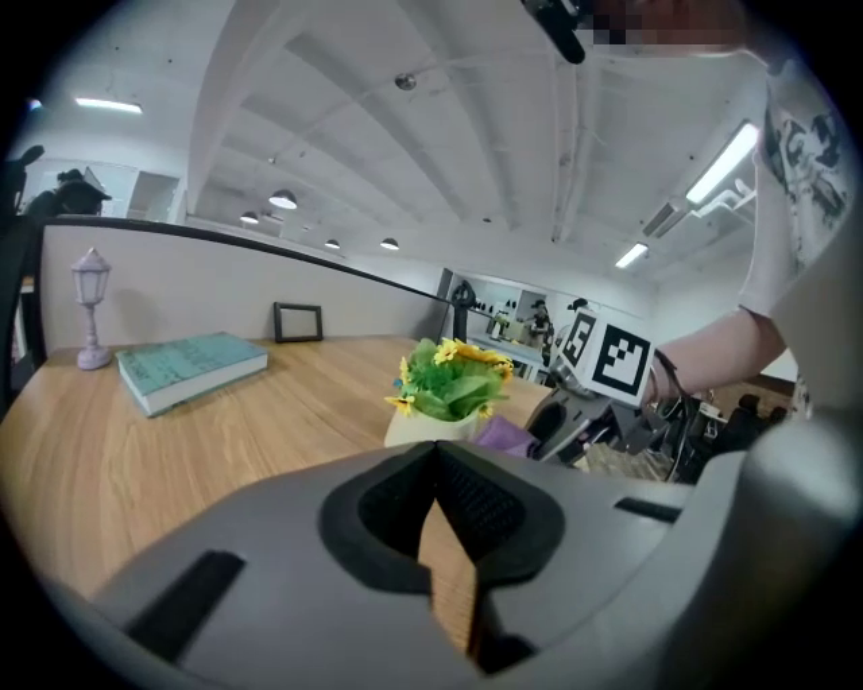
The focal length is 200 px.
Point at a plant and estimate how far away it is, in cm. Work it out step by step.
Position in the image: (451, 379)
Endpoints: (400, 368), (504, 398)
Apparent span = √((504 - 400)² + (398 - 368)²) = 108 px
Physical span ≈ 13.2 cm
Distance = focal length × physical span / apparent span = 200 × 13.2 / 108 = 24.4 cm
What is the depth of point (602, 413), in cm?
13.5
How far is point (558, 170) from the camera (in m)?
2.137
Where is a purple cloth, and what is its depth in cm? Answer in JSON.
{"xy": [499, 434], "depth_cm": 20.4}
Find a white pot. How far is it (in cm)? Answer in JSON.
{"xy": [418, 427], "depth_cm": 21.2}
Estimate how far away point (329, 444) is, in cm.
21.9
